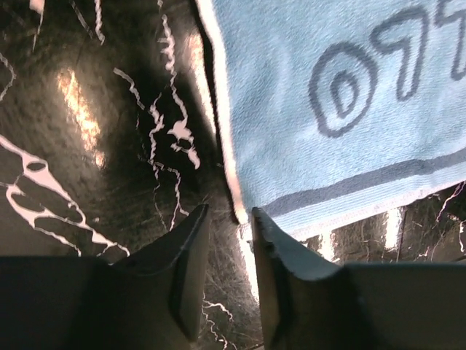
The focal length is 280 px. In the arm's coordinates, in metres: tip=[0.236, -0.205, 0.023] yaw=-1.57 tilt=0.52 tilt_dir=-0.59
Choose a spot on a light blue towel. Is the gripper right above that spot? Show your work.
Light blue towel: pixel (342, 92)
Spot straight below the gripper: (222, 200)
Gap right in the picture ≈ 0.060 m
Gap up in the picture ≈ 0.059 m
Picture right, in the arm's axes = (cos(yaw), sin(yaw)) = (cos(-1.57), sin(-1.57)) = (0.001, -1.000)
Picture up, in the arm's axes = (-sin(yaw), cos(yaw)) = (1.000, 0.001)
Move = gap right * picture right + gap up * picture up = 0.060 * (0.001, -1.000) + 0.059 * (1.000, 0.001) = (0.059, -0.060) m
Goal = tip + move = (0.236, -0.205) + (0.059, -0.060) = (0.295, -0.265) m
Length of the move = sqrt(0.059^2 + (-0.060)^2) = 0.084 m
Lined up (within 0.02 m)? 0.084 >= 0.02, so no
